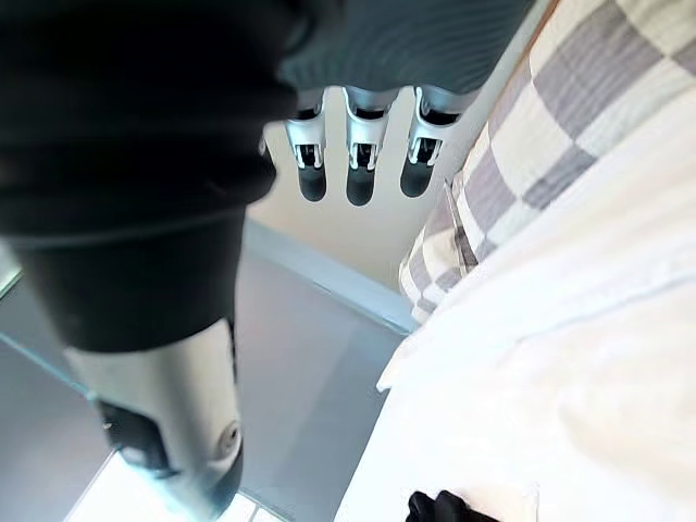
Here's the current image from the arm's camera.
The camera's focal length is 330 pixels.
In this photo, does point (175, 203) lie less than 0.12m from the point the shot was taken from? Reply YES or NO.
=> YES
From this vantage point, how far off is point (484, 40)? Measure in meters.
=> About 0.073m
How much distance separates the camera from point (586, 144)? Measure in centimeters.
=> About 41.9cm
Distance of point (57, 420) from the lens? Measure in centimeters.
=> About 138.3cm
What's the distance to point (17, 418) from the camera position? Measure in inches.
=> About 53.8in
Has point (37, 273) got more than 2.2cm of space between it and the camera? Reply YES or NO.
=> YES
